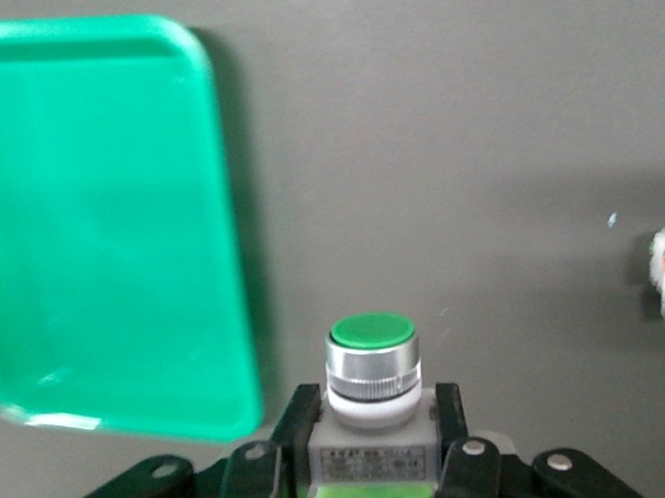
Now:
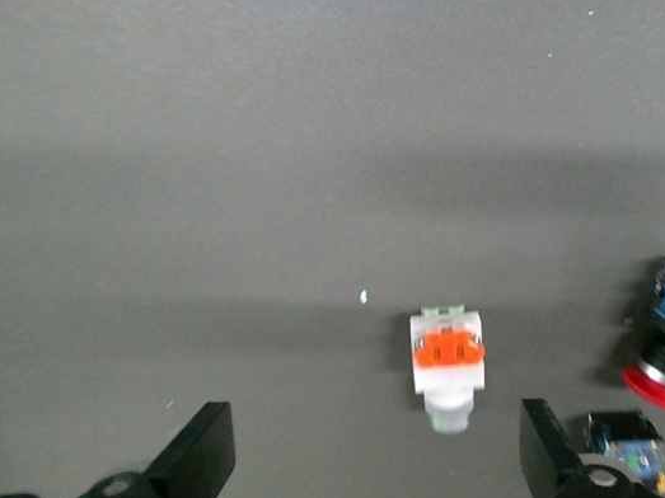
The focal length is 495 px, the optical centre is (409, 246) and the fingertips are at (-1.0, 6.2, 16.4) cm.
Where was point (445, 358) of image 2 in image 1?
out of view
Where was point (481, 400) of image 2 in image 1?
out of view
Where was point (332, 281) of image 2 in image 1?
[584, 208]
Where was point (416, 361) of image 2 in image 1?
[664, 267]
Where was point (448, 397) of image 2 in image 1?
out of view
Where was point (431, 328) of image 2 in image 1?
out of view
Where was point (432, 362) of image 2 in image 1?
out of view
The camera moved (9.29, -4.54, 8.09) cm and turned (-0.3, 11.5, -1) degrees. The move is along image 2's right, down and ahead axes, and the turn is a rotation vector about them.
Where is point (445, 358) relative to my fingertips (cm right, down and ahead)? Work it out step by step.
In image 1: out of view, so can't triangulate
Estimated depth ≈ 25.0 cm
Right of the camera = (x - centre x) × depth / focal length = (445 - 409) × 25.0 / 495 = 1.8 cm
Down from the camera = (y - centre y) × depth / focal length = (358 - 246) × 25.0 / 495 = 5.7 cm
Offset = (right, down, depth) - fingertips = (1.8, 5.7, 25.0) - (-1.0, 6.2, 16.4) = (2.8, -0.5, 8.6) cm
Is that point where the fingertips would close? no
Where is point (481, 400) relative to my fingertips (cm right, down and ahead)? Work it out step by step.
In image 1: out of view, so can't triangulate
Estimated depth ≈ 29.5 cm
Right of the camera = (x - centre x) × depth / focal length = (481 - 409) × 29.5 / 495 = 4.3 cm
Down from the camera = (y - centre y) × depth / focal length = (400 - 246) × 29.5 / 495 = 9.2 cm
Offset = (right, down, depth) - fingertips = (4.3, 9.2, 29.5) - (-1.0, 6.2, 16.4) = (5.3, 3.0, 13.1) cm
Is that point where the fingertips would close? no
